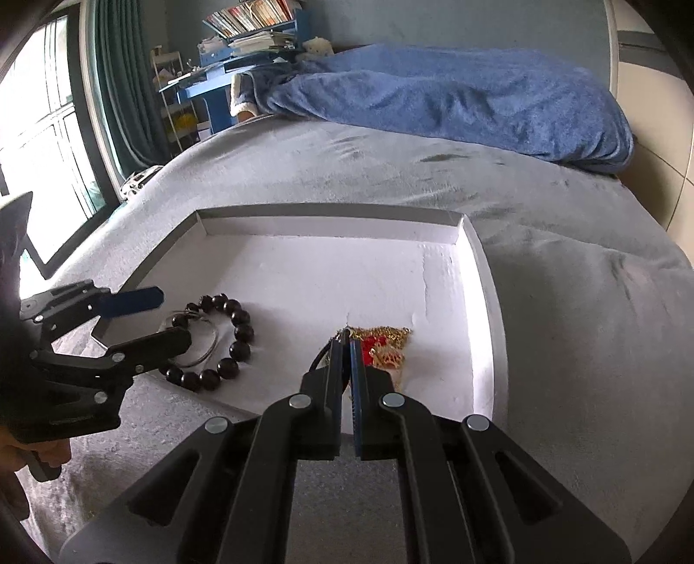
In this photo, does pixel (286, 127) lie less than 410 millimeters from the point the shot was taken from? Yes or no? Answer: No.
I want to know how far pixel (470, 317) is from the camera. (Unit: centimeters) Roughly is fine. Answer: Depth: 18 centimeters.
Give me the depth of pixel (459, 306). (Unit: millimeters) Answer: Approximately 190 millimeters.
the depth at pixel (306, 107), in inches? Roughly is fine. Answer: 29 inches or so.
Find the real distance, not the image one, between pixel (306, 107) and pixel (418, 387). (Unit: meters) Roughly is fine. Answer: I get 0.90 meters.
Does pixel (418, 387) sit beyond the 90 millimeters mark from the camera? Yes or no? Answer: Yes.
